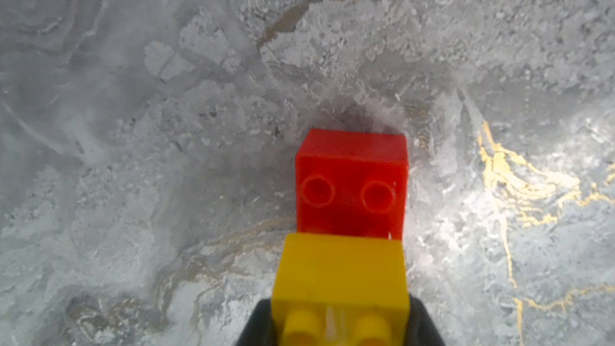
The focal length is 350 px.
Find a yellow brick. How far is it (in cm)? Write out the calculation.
Pixel: (341, 299)
Opposite edges: (272, 312), (406, 321)
Size in pixels = sqrt((406 - 272)^2 + (321 - 312)^2) = 134 px
Actual size ≈ 3.2 cm
Distance from the camera = focal length * actual size / size in pixels = 350 * 3.2 / 134 = 8.4 cm
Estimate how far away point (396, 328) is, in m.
0.085
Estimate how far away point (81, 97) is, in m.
0.120
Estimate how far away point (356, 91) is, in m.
0.113
